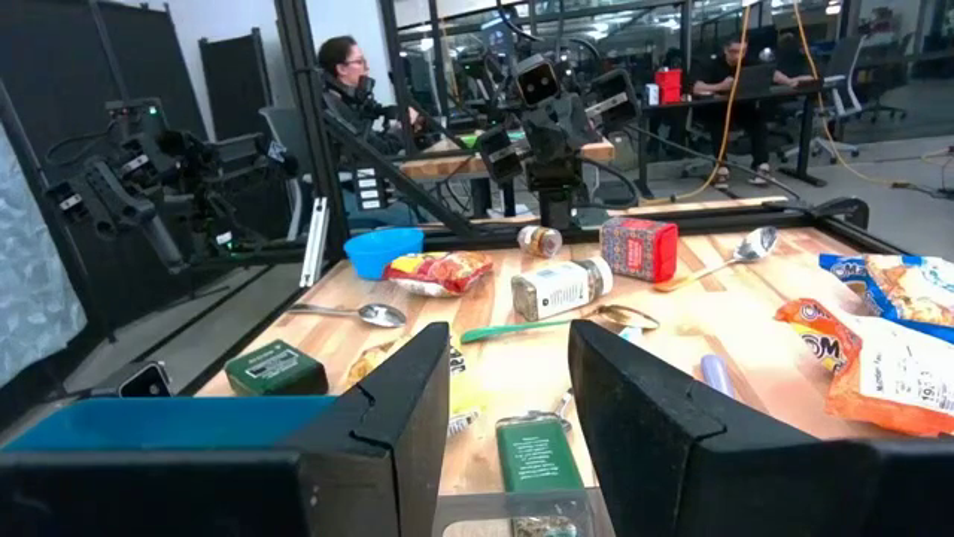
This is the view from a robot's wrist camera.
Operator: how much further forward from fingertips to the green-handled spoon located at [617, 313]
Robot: 34.4 cm
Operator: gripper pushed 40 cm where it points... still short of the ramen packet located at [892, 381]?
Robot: No
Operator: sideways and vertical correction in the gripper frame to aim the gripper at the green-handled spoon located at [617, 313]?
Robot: 13.2 cm to the right / 16.1 cm down
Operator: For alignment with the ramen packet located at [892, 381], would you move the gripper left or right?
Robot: Right
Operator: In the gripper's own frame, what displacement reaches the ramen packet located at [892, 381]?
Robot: 24.4 cm to the right / 11.4 cm down / 15.4 cm forward
